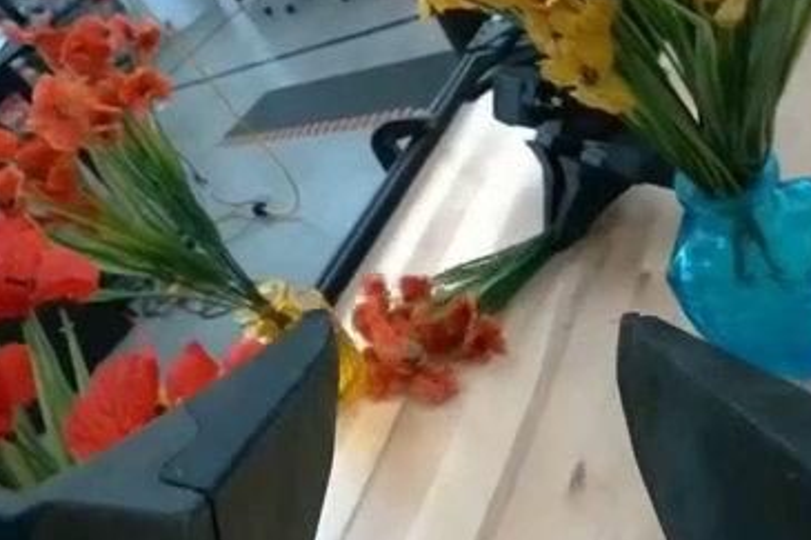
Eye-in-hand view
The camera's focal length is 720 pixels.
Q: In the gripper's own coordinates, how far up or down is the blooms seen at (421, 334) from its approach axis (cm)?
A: down: 19.8 cm
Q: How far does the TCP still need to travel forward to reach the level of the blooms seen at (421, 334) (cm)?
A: 35.9 cm
